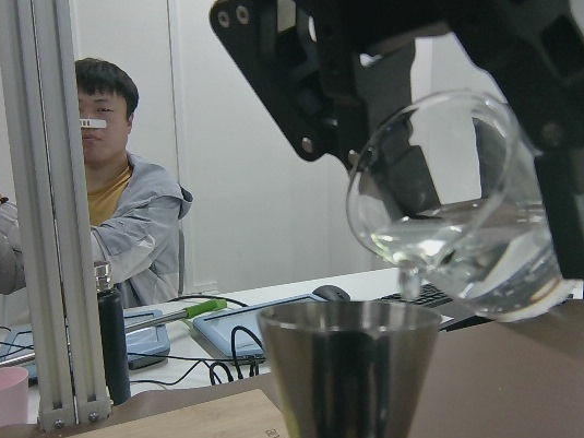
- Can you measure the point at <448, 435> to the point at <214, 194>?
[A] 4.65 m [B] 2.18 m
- B
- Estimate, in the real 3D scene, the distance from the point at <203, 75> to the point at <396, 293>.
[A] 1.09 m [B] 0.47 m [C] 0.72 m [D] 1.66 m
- D
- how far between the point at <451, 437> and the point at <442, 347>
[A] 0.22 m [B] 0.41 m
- A
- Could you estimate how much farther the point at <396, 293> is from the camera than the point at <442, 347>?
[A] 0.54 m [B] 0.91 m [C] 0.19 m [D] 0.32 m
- A
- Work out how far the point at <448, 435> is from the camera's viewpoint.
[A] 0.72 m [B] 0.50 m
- B
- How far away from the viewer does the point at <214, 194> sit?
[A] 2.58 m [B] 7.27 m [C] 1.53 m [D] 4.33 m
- A
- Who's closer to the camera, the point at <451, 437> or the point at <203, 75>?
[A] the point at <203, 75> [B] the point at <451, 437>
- B
